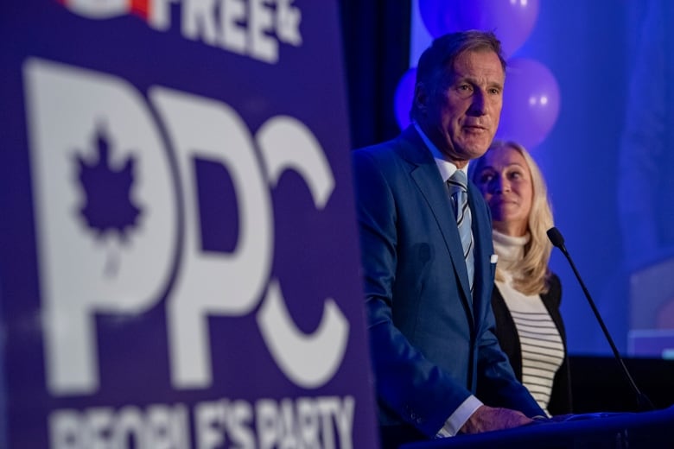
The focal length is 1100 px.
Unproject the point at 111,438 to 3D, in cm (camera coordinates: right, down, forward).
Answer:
(-17, 16, 82)

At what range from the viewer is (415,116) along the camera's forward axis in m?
2.45

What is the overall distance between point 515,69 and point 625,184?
56.3 inches

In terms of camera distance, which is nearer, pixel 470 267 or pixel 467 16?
pixel 470 267

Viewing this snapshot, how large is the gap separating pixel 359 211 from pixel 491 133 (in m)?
0.38

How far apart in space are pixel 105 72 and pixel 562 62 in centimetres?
417

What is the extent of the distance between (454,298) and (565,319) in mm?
2739

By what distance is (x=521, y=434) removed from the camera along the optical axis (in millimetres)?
1551

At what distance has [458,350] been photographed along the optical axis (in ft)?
7.26

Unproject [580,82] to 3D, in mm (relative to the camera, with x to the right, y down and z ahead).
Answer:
(1063, -621, 4805)

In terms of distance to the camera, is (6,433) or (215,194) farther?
(215,194)

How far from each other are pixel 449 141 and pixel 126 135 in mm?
1534

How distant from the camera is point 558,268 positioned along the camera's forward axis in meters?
4.82

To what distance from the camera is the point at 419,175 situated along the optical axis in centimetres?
226

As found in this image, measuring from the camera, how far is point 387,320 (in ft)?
6.68

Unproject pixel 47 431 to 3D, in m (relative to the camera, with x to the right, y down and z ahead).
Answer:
(-0.21, 0.15, 0.78)

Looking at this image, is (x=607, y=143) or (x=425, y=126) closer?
(x=425, y=126)

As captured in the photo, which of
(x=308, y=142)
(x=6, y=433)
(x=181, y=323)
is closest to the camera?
(x=6, y=433)

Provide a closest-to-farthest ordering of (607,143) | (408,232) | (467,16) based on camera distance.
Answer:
(408,232) → (467,16) → (607,143)

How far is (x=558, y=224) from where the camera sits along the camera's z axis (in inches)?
189

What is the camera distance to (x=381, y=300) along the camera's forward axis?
6.83ft

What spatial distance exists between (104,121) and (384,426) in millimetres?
1225

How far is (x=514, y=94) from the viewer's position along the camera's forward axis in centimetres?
351
